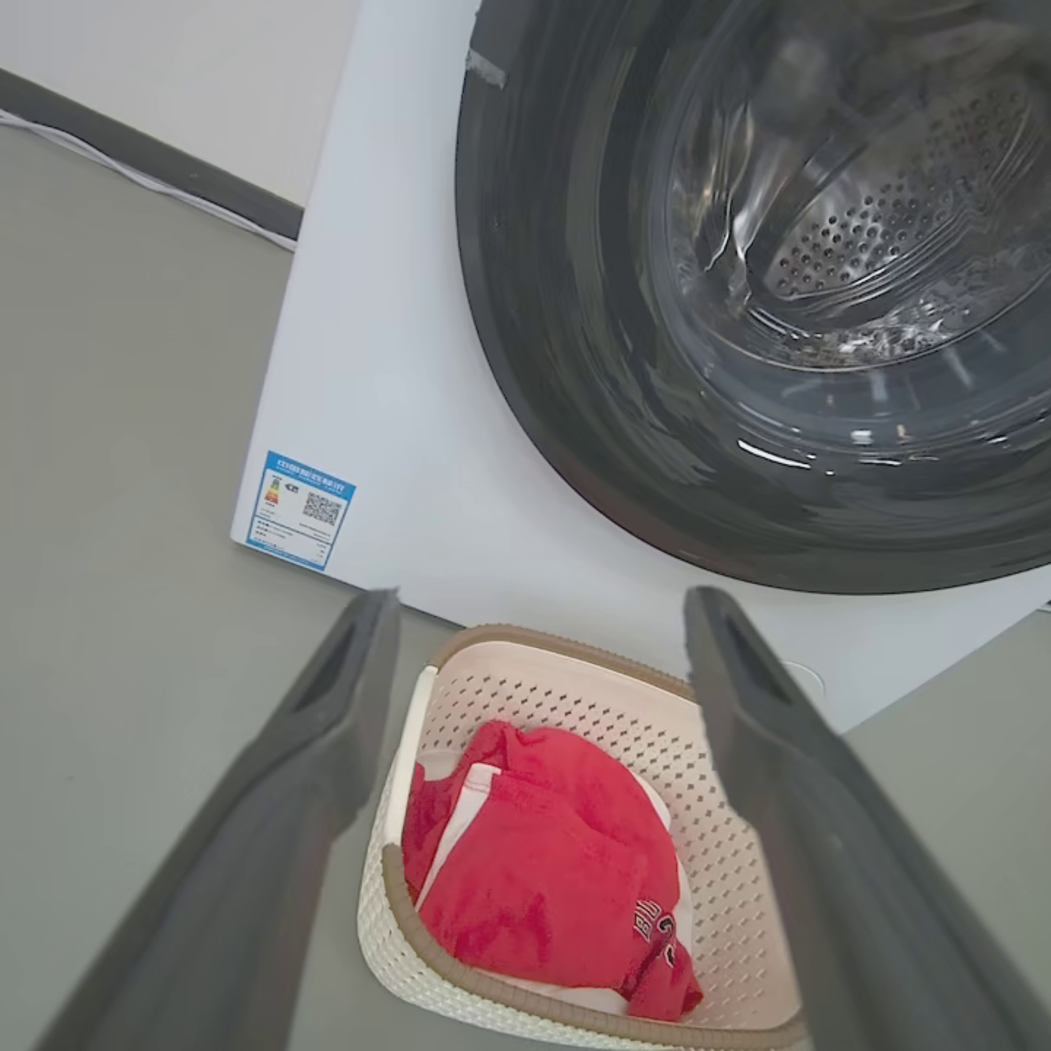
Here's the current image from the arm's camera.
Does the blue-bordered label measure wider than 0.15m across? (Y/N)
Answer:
N
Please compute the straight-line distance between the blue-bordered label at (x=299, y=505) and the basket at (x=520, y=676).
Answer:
It's about 0.226m.
